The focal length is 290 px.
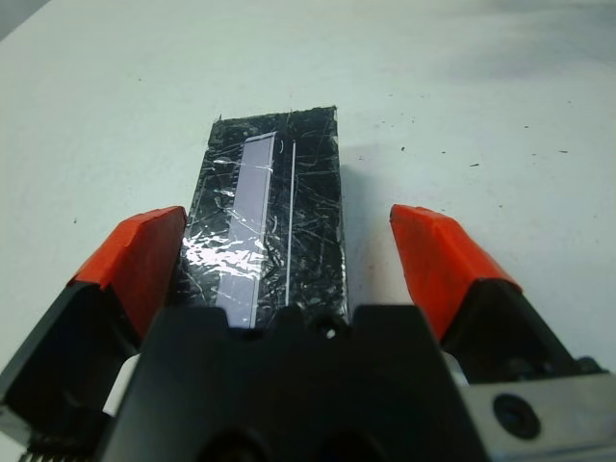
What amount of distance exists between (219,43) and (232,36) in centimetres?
1.4

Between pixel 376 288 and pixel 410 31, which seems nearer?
pixel 376 288

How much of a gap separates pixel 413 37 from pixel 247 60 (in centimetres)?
11.8

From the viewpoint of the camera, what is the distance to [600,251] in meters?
0.10

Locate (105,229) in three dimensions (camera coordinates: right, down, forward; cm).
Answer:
(-10.1, -0.7, 15.9)

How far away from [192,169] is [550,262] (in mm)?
171

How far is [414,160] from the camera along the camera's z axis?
136mm

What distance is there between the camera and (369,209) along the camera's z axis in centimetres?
12.8

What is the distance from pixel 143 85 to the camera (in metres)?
0.24

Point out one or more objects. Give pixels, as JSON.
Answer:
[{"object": "lid", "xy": [268, 222]}]

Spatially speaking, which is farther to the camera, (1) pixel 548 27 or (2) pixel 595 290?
(1) pixel 548 27

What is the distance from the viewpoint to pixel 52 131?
22.9 centimetres

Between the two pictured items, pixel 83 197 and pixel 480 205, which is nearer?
pixel 480 205

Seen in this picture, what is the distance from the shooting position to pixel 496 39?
0.17 m

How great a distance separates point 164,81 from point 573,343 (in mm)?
287

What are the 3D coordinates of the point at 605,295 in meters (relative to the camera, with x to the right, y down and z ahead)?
(0.103, 0.017, 0.091)

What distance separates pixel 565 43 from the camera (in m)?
0.16

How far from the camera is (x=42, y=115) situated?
24.7cm
